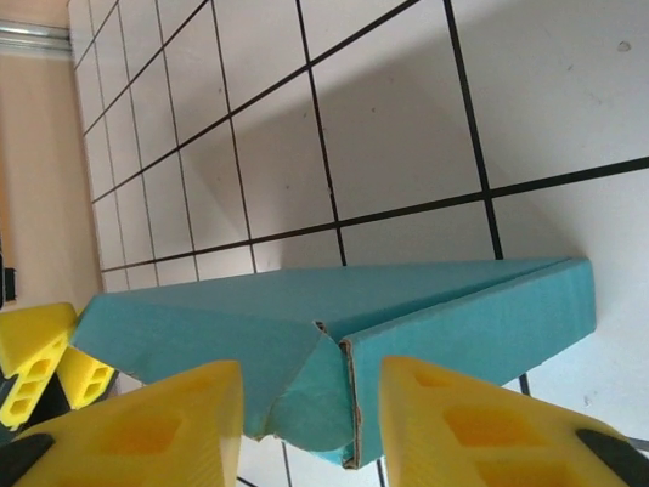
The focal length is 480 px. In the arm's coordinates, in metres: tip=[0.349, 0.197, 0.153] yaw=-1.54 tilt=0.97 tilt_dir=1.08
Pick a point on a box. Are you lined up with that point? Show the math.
Box: pixel (274, 335)
Going straight down, the gripper lands at: (438, 339)
Gap right in the picture ≈ -0.023 m
Gap up in the picture ≈ 0.003 m
Picture right, in the arm's axes = (cos(yaw), sin(yaw)) = (cos(-1.54), sin(-1.54)) = (0.031, -1.000)
Picture up, in the arm's axes = (-sin(yaw), cos(yaw)) = (1.000, 0.031)
Move = gap right * picture right + gap up * picture up = -0.023 * (0.031, -1.000) + 0.003 * (1.000, 0.031) = (0.002, 0.023) m
Target = tip + move = (0.349, 0.197) + (0.002, 0.023) = (0.351, 0.220) m
Distance to move = sqrt(0.002^2 + 0.023^2) = 0.023 m
Lined up (within 0.02 m)? 0.023 >= 0.02, so no
